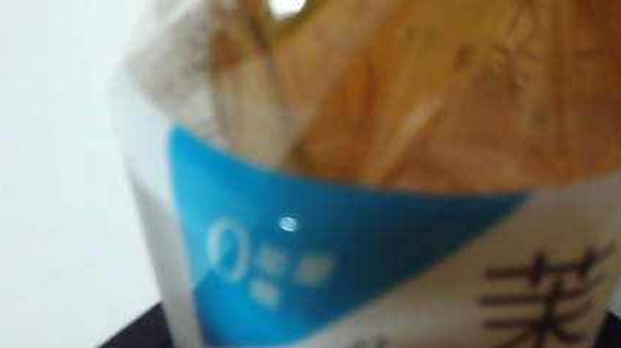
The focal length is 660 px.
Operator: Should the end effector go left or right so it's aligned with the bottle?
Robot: right
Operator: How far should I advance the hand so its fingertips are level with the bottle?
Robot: 6.4 inches
